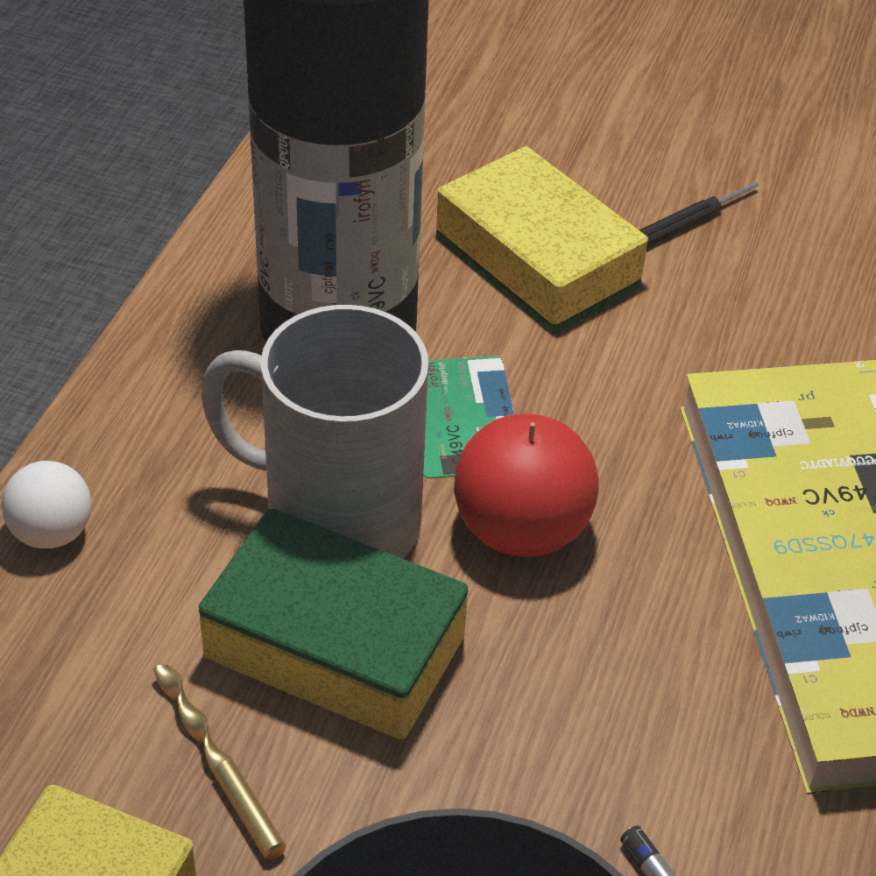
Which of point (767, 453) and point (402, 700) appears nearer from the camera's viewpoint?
point (402, 700)

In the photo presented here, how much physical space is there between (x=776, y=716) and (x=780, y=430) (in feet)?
0.530

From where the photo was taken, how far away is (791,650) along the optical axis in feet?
2.622

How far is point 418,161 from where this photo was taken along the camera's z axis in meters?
0.879

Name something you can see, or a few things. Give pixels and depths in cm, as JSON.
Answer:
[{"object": "screwdriver", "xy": [688, 216], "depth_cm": 103.8}, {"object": "mug", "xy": [331, 454], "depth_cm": 78.7}]

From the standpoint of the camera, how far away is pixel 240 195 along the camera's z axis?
1.052m

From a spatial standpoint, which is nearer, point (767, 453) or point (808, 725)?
point (808, 725)

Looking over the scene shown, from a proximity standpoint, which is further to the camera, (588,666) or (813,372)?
(813,372)

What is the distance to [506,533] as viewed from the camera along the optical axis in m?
0.830

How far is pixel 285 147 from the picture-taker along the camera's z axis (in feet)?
2.774

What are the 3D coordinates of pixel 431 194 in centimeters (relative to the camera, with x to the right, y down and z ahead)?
(-0.4, -14.8, 105.9)

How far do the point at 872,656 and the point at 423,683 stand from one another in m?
0.206

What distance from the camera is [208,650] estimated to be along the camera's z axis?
80.8cm

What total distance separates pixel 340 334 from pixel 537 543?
0.137 metres

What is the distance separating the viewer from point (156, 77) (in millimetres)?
2323

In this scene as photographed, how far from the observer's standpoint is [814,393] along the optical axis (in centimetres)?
91.5

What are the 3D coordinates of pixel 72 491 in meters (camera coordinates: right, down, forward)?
(-0.175, 0.026, 0.836)

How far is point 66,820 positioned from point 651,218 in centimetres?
52.5
